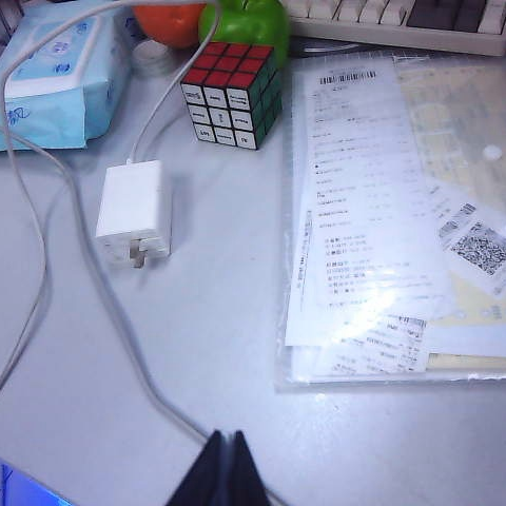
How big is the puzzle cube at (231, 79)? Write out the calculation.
True size ≈ 7.9 cm
Opposite edges: (228, 143), (234, 43)
Size in pixels = √((234 − 228)² + (143 − 43)²) = 100 px
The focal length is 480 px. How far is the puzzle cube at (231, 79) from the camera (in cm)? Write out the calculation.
Depth = focal length × true size ÷ size in pixels = 480 × 7.9 ÷ 100 = 37.9 cm
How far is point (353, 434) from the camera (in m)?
0.252
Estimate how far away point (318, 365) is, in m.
0.272
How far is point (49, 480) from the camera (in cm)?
25.8
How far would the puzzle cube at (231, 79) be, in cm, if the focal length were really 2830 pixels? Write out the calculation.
Depth = focal length × true size ÷ size in pixels = 2830 × 7.9 ÷ 100 = 223.6 cm
